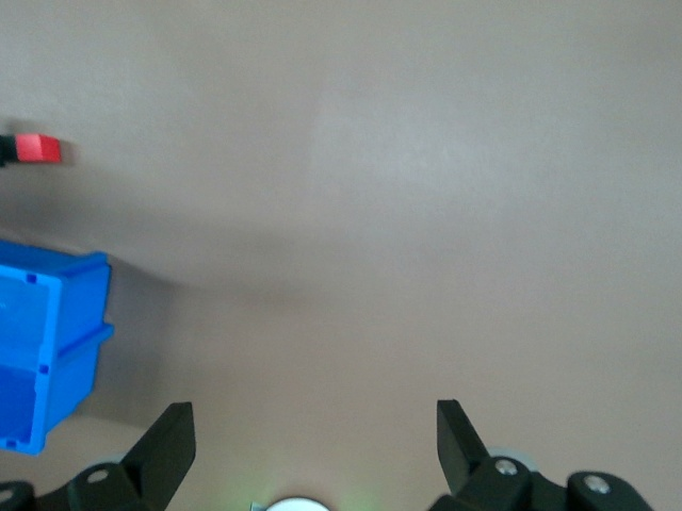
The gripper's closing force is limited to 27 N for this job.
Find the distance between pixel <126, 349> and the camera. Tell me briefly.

Close to 67.7 centimeters.

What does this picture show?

A robot gripper's black fingers reach over a plain greyish surface, with a blue plastic bin and a red-and-black object at the left edge.

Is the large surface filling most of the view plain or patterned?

Plain, with no pattern

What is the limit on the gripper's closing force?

The closing force is limited to 27 N.

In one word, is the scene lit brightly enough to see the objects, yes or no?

Yes

